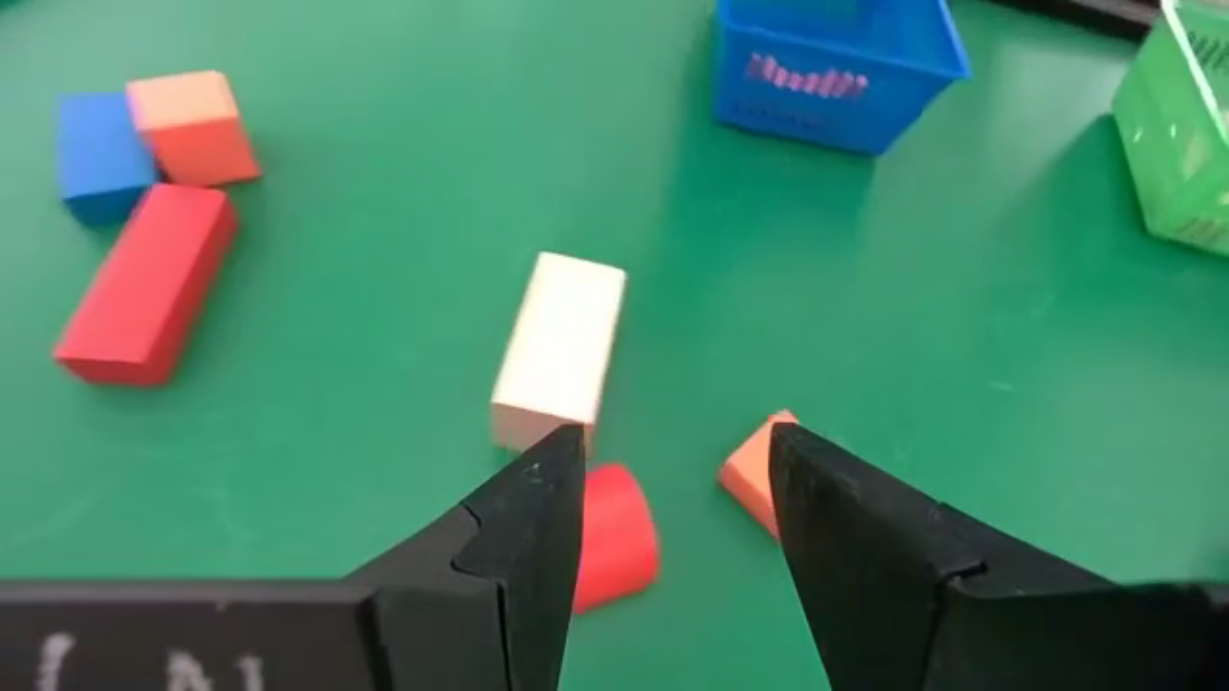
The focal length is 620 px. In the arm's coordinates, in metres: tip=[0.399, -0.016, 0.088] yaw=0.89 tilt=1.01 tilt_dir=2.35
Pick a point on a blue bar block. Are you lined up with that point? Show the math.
Blue bar block: at (108, 171)
Where the gripper would land, going straight down: (609, 589)
Gap right in the picture ~ -0.189 m
Gap up in the picture ~ 0.138 m
Picture right, in the arm's axes = (cos(yaw), sin(yaw)) = (cos(0.89), sin(0.89)) = (0.629, 0.777)
Picture up, in the arm's axes = (-sin(yaw), cos(yaw)) = (-0.777, 0.629)
Move = gap right * picture right + gap up * picture up = -0.189 * (0.629, 0.777) + 0.138 * (-0.777, 0.629) = (-0.226, -0.060) m
New position = tip + move = (0.399, -0.016) + (-0.226, -0.060) = (0.173, -0.076) m
Length of the move = sqrt((-0.226)**2 + (-0.060)**2) = 0.234 m
Lined up (within 0.02 m)? 0.234 >= 0.02, so no
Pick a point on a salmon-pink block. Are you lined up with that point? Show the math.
Salmon-pink block: at (185, 112)
Where the gripper would land, going straight down: (609, 589)
Gap right in the picture ~ -0.163 m
Gap up in the picture ~ 0.155 m
Picture right, in the arm's axes = (cos(yaw), sin(yaw)) = (cos(0.89), sin(0.89)) = (0.629, 0.777)
Picture up, in the arm's axes = (-sin(yaw), cos(yaw)) = (-0.777, 0.629)
Move = gap right * picture right + gap up * picture up = -0.163 * (0.629, 0.777) + 0.155 * (-0.777, 0.629) = (-0.223, -0.029) m
New position = tip + move = (0.399, -0.016) + (-0.223, -0.029) = (0.176, -0.045) m
Length of the move = sqrt((-0.223)**2 + (-0.029)**2) = 0.225 m
Lined up (within 0.02 m)? 0.225 >= 0.02, so no
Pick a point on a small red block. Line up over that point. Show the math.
Small red block: at (125, 333)
Where the gripper would land, going straight down: (609, 589)
Gap right in the picture ~ -0.152 m
Gap up in the picture ~ 0.067 m
Picture right, in the arm's axes = (cos(yaw), sin(yaw)) = (cos(0.89), sin(0.89)) = (0.629, 0.777)
Picture up, in the arm's axes = (-sin(yaw), cos(yaw)) = (-0.777, 0.629)
Move = gap right * picture right + gap up * picture up = -0.152 * (0.629, 0.777) + 0.067 * (-0.777, 0.629) = (-0.148, -0.076) m
New position = tip + move = (0.399, -0.016) + (-0.148, -0.076) = (0.251, -0.092) m
Length of the move = sqrt((-0.148)**2 + (-0.076)**2) = 0.166 m
Lined up before the move (within 0.02 m)? 0.166 >= 0.02, so no
